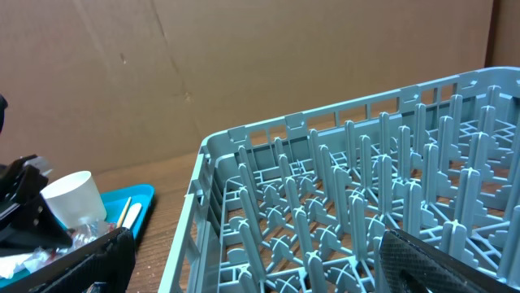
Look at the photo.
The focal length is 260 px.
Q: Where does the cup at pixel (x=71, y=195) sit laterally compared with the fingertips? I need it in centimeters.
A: Left by 28.0 centimeters
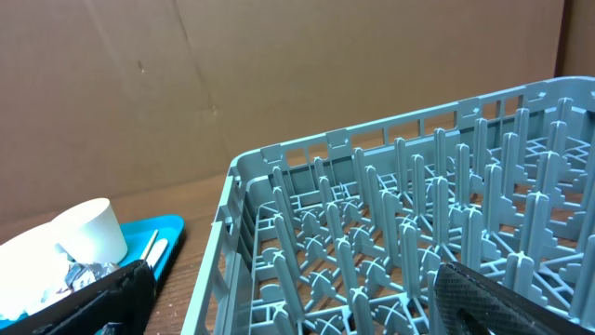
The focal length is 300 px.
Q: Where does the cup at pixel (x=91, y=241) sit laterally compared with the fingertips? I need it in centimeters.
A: Left by 27.5 centimeters
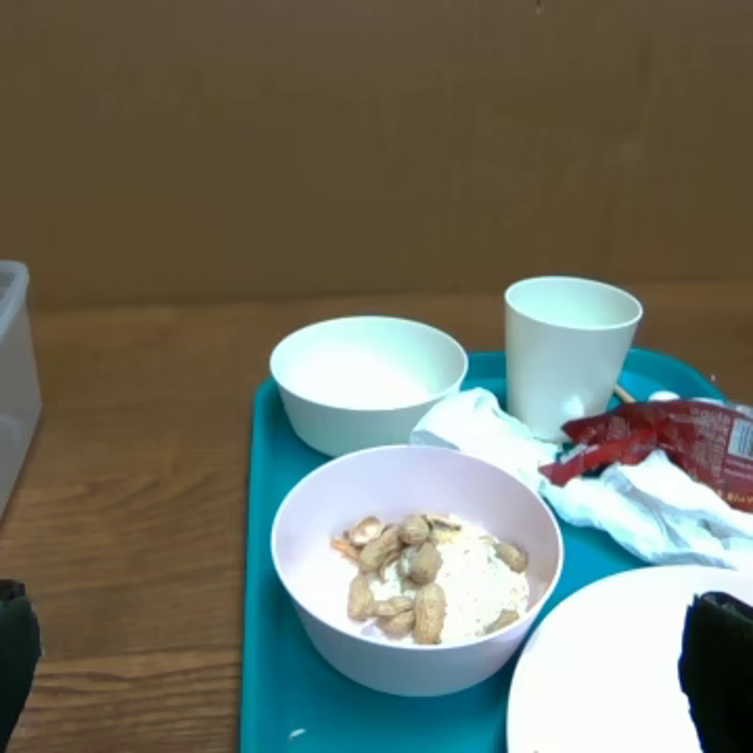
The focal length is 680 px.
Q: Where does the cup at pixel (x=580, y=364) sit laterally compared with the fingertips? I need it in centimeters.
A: Right by 12.2 centimeters
